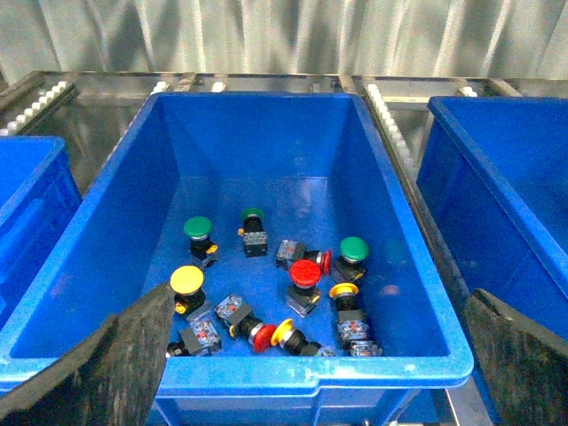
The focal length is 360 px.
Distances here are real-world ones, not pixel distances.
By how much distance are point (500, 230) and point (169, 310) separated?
41.8 centimetres

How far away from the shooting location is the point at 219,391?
8.97 inches

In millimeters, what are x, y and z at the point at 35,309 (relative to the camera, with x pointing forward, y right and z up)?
(271, -192, -71)

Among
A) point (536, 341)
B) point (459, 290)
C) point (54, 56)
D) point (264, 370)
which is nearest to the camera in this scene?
point (536, 341)

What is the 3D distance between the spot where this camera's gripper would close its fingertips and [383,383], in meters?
0.17

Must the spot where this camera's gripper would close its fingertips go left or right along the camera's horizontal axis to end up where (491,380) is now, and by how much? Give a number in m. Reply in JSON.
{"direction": "right", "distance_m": 0.044}

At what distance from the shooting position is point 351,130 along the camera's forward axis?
597mm

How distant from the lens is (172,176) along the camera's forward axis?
64.9cm

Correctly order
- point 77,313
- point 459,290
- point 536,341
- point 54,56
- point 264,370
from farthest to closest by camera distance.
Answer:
point 54,56 > point 459,290 > point 77,313 > point 264,370 > point 536,341

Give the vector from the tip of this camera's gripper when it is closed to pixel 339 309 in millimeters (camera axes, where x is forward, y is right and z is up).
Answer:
(356, 64, -96)

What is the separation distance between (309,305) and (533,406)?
1.270 ft

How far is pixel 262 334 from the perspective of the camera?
0.40 metres

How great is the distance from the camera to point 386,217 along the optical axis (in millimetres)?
411

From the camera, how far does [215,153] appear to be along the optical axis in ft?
2.21

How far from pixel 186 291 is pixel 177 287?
0.01 meters

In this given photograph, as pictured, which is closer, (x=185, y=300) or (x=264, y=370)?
(x=264, y=370)

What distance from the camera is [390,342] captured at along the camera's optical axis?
0.37 m

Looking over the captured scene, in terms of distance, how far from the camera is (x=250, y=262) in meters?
0.54

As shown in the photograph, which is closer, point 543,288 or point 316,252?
point 543,288

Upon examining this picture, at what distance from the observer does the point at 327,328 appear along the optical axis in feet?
1.47

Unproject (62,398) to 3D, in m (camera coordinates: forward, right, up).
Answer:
(0.062, -0.039, -0.032)

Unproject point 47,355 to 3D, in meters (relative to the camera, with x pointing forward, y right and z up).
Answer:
(0.281, -0.189, -0.110)

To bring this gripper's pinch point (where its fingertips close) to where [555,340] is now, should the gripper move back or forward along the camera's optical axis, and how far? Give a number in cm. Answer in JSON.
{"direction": "back", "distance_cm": 2.5}

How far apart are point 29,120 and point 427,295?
935 mm

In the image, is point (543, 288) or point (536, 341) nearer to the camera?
point (536, 341)

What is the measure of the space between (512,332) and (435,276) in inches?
9.53

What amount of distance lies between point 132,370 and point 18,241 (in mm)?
382
